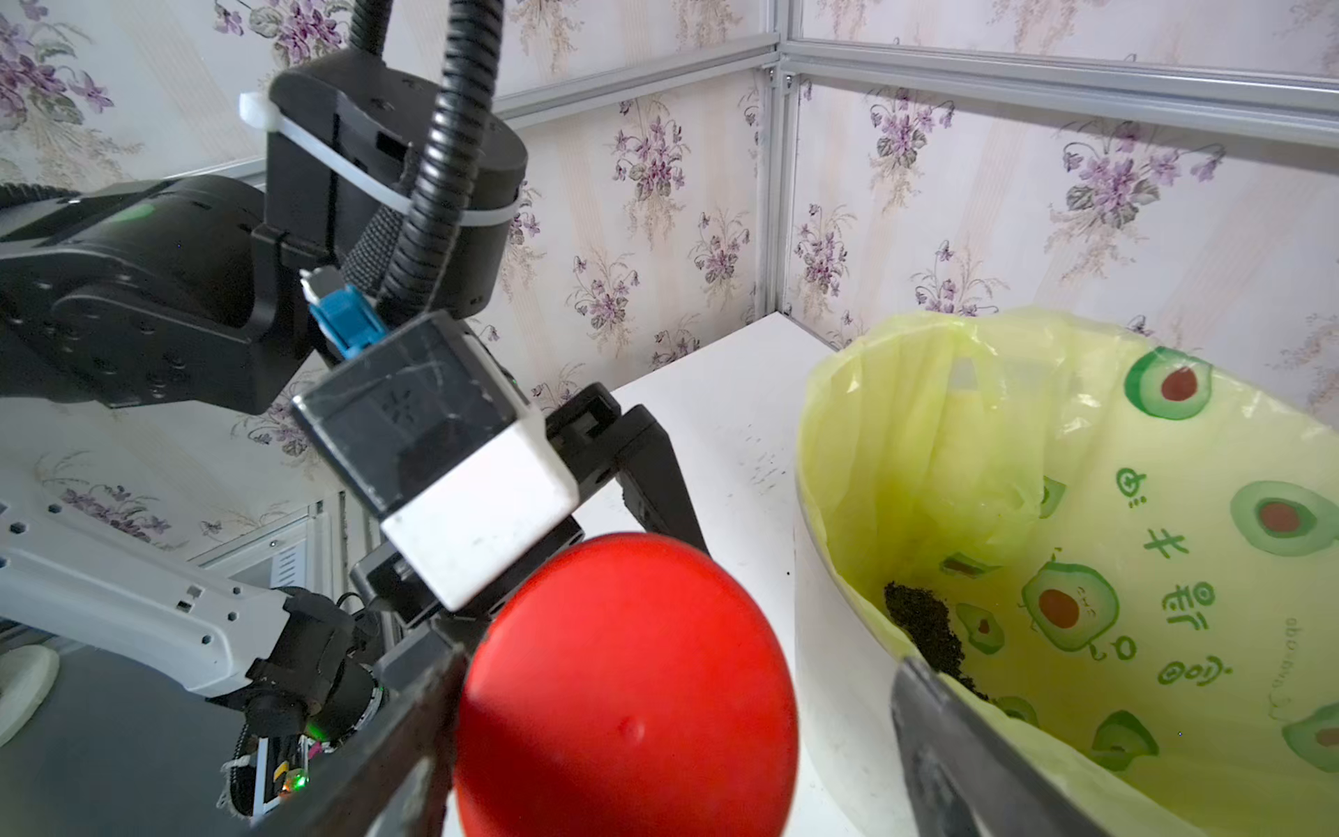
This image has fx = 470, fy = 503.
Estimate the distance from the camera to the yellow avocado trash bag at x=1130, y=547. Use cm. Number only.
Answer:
30.9
